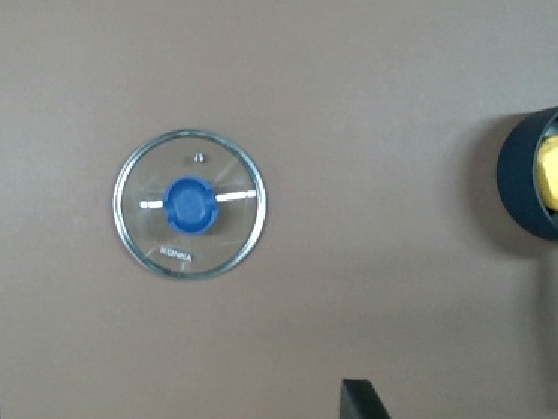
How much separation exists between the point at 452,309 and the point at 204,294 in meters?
0.293

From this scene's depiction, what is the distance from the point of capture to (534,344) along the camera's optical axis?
731mm

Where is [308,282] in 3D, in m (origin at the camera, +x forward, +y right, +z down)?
(0.684, 0.033, 0.084)

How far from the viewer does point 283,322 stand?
0.679 meters

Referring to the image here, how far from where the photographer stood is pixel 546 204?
69.6 centimetres

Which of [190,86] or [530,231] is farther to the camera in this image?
[530,231]

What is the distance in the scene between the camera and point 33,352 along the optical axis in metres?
0.630

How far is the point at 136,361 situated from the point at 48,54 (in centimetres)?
36.5

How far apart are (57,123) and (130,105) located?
86 mm

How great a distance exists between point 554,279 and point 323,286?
279mm

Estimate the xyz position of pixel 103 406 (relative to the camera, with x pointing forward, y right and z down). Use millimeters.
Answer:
(644, -199, 224)

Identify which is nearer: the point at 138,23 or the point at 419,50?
the point at 138,23

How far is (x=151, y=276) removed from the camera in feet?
2.142

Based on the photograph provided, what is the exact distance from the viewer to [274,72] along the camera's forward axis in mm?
676

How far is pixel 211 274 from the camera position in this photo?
66.3cm

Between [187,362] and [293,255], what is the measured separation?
173mm

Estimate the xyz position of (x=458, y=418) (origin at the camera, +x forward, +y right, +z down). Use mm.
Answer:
(715, 208, 245)

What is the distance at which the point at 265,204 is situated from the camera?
672 mm

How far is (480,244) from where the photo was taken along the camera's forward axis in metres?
0.719

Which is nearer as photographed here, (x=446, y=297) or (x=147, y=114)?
(x=147, y=114)

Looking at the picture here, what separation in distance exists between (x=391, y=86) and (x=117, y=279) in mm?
390
